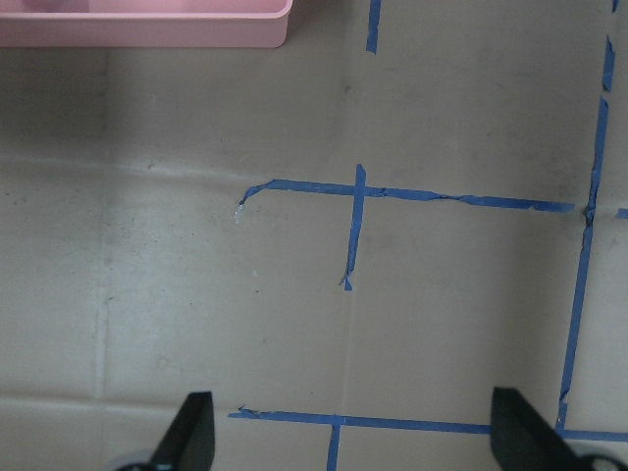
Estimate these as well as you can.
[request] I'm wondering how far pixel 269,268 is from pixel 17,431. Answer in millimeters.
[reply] The straight-line distance between pixel 17,431 and pixel 269,268 is 316 mm.
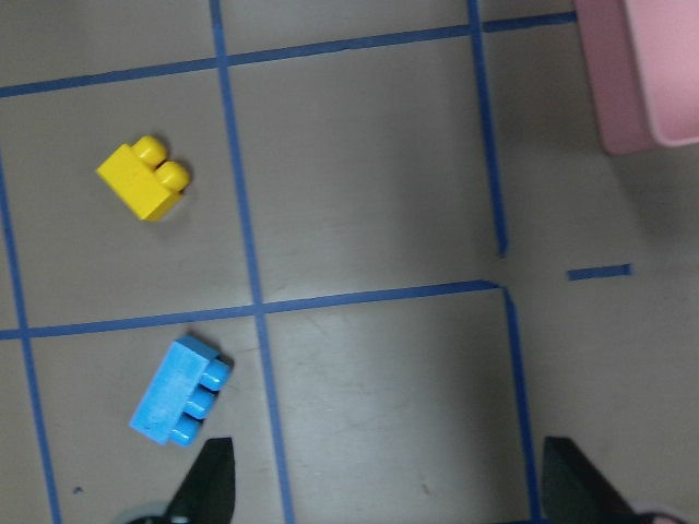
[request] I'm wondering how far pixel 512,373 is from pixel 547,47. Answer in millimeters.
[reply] The straight-line distance between pixel 547,47 and pixel 512,373 is 307 mm.
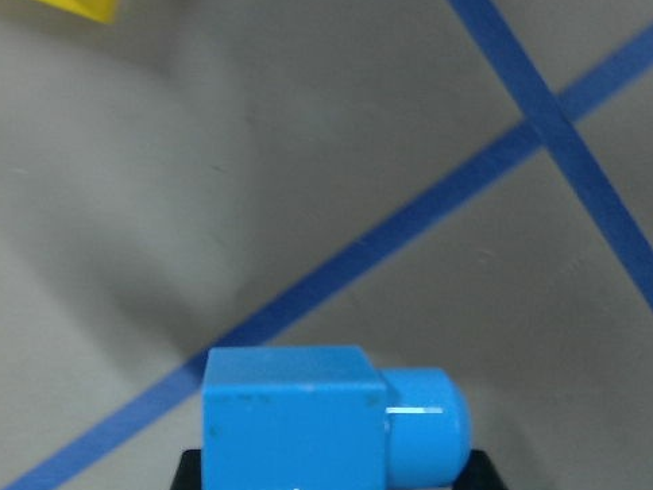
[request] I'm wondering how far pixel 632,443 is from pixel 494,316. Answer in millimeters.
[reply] The straight-line distance between pixel 494,316 and pixel 632,443 is 60 mm.
